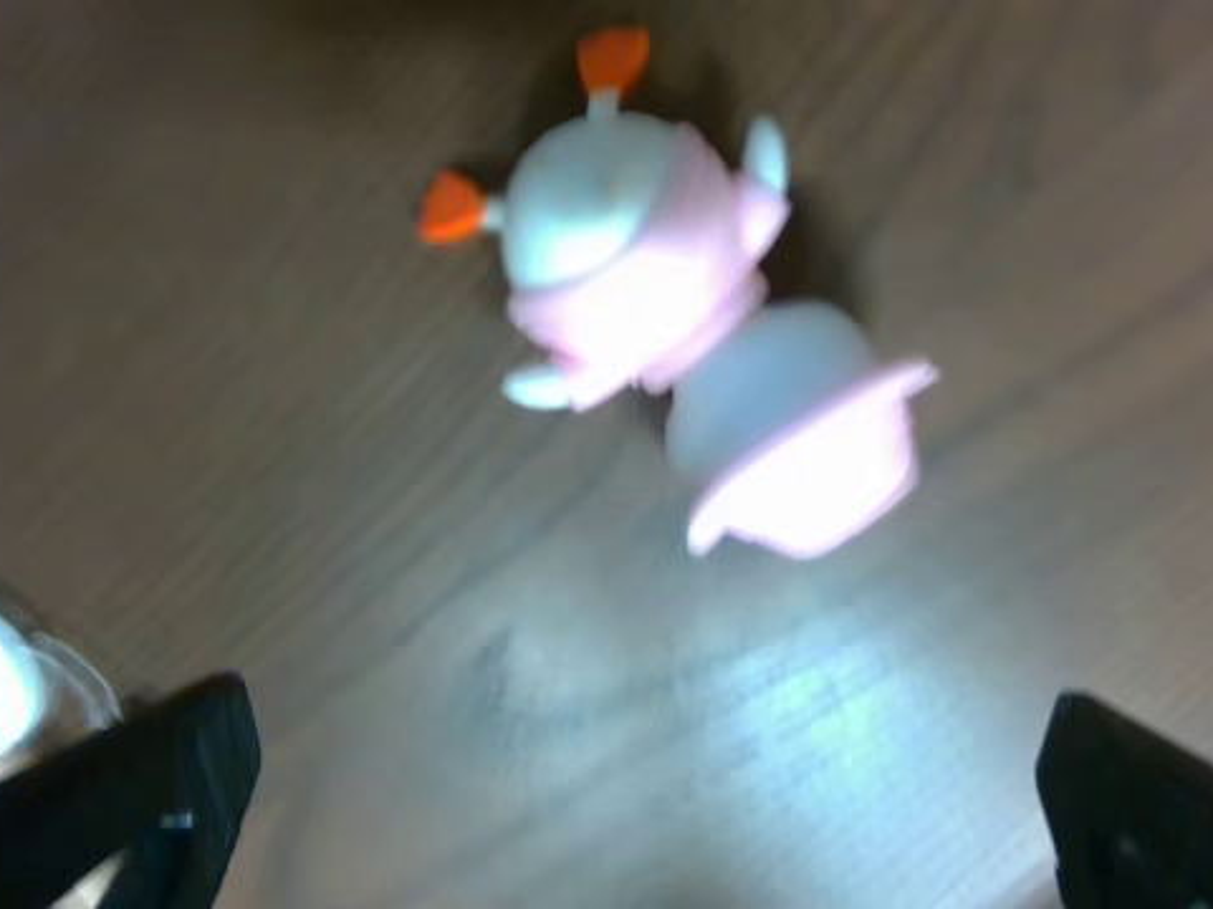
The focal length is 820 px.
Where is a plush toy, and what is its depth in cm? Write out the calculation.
Position in the image: (635, 225)
Edges: (533, 145), (878, 515)
Span in the image = sqrt((878 - 533)^2 + (515 - 145)^2) = 506 px
Actual span ≈ 10.2 cm
Depth = focal length * actual span / span in the image = 820 * 10.2 / 506 = 16.5 cm
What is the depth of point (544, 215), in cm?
16.0
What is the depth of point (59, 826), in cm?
6.7
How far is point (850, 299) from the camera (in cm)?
20.3
